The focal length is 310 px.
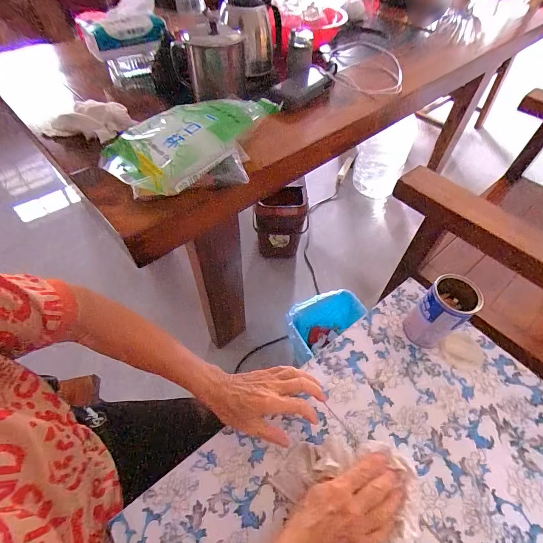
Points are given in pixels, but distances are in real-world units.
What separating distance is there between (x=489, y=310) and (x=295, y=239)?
2.205 ft

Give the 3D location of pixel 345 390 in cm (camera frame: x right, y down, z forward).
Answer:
(11.2, 18.0, 47.2)

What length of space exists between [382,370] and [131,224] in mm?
495

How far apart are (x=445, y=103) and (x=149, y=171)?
7.440 ft

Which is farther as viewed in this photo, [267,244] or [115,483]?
[267,244]

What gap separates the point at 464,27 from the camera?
1.314m

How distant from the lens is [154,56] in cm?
69.8

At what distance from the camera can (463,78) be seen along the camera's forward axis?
88.3 cm

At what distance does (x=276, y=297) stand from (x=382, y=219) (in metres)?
0.836

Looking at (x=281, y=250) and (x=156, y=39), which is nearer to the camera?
(x=156, y=39)

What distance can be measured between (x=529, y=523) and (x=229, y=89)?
2.906 feet

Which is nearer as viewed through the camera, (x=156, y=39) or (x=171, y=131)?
(x=171, y=131)

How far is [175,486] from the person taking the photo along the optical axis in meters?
0.392

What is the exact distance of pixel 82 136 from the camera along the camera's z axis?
0.554 metres

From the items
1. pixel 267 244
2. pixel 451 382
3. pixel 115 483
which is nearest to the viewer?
pixel 115 483

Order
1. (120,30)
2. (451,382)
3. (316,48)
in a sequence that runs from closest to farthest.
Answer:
(451,382)
(120,30)
(316,48)

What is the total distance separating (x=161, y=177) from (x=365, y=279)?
3.264ft

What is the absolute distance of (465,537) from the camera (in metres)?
0.374

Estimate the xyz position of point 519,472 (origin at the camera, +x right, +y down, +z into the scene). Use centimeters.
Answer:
(32.9, 26.7, 41.5)

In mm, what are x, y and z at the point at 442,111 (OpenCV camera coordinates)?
(1129, -1056, 2060)

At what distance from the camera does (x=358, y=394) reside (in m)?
0.470

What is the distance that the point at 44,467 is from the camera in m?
0.276

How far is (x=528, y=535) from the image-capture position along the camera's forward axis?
0.377 metres
